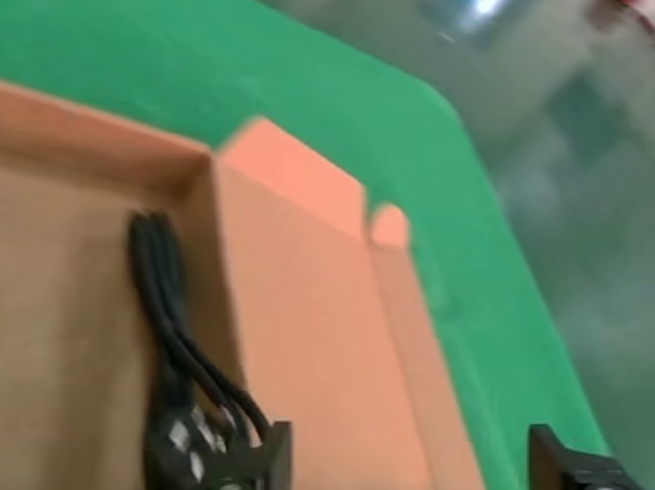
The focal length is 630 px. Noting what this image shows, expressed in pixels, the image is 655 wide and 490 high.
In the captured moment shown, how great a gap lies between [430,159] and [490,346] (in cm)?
24.2

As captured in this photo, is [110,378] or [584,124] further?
[584,124]

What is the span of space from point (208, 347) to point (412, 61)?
2748 millimetres

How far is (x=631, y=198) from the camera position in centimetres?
324.8

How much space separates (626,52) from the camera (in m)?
5.209

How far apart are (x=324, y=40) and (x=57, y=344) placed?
503mm

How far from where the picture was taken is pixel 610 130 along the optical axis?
3761 mm

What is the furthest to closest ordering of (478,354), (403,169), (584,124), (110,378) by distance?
(584,124) → (403,169) → (478,354) → (110,378)

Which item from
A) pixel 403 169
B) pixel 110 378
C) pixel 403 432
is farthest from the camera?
pixel 403 169

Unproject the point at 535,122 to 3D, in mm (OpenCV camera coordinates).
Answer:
(1100, -648, 3224)

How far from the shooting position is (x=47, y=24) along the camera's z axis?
512mm

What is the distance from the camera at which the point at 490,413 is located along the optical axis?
1.680 feet

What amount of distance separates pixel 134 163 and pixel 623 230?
2.946 metres

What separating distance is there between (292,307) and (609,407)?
1.880 m

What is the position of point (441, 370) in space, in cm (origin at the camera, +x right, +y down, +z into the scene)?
(9.3, 10.2, 51.0)

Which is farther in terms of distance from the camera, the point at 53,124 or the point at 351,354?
the point at 351,354

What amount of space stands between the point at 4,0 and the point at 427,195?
0.414m

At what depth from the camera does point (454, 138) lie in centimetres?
78.0

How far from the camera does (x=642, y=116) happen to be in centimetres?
432.9

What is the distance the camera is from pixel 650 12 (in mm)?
5715

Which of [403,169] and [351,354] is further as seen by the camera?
[403,169]

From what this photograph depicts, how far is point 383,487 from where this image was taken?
387 millimetres

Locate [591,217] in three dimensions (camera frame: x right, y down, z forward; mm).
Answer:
(1230, -126, 2827)
